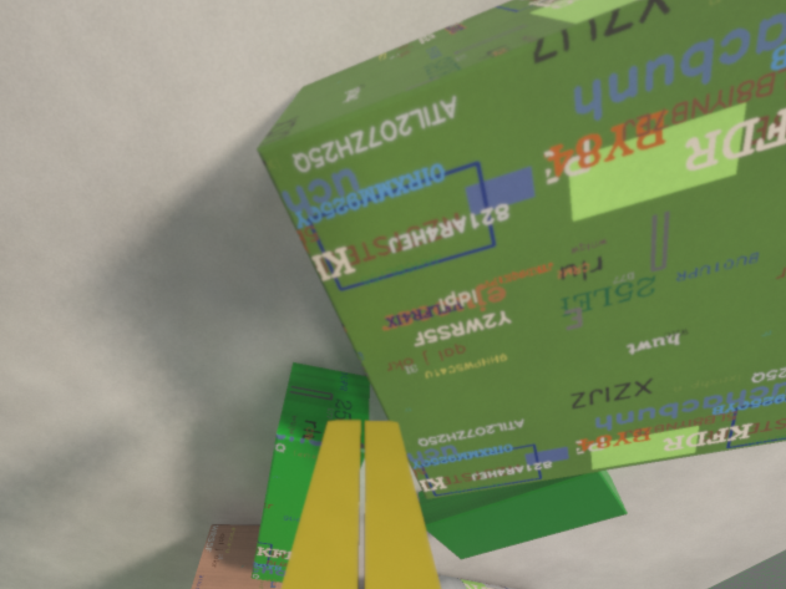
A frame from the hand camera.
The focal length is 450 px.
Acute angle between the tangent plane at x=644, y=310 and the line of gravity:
90 deg
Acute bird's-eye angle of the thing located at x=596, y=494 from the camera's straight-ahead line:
58 deg
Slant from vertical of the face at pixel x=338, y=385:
0 deg
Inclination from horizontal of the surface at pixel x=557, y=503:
0 deg
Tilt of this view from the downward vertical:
34 deg
